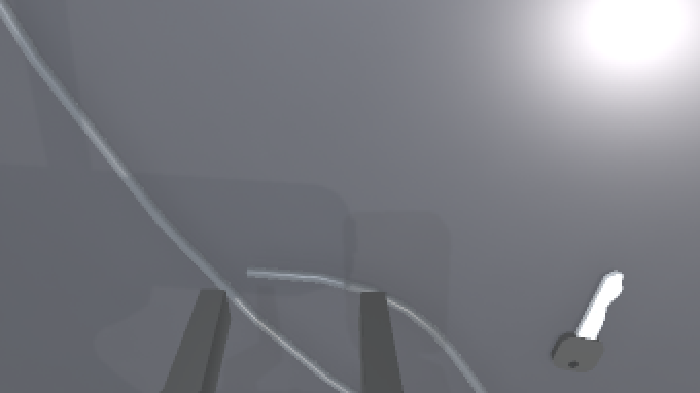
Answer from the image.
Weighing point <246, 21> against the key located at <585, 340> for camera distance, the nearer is point <246, 21>.
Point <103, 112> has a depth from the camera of 16.7 cm.
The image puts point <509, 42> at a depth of 14.8 cm.
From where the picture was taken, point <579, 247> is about 18.0 cm away.
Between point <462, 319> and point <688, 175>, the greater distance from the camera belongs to point <462, 319>.
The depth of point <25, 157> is 17.8 cm.
